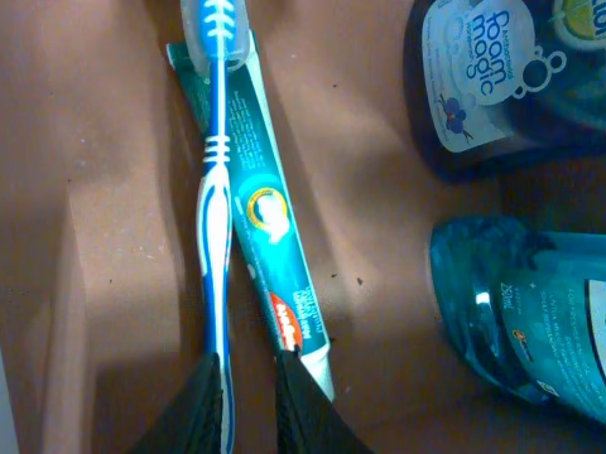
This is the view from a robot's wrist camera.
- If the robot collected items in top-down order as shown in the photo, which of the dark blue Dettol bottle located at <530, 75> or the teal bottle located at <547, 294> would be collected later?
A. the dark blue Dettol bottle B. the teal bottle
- B. the teal bottle
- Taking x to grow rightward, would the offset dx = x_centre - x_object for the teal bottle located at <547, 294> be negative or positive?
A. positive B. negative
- B. negative
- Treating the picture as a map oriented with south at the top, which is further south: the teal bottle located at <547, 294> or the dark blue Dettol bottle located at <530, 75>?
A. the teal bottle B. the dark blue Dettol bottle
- B. the dark blue Dettol bottle
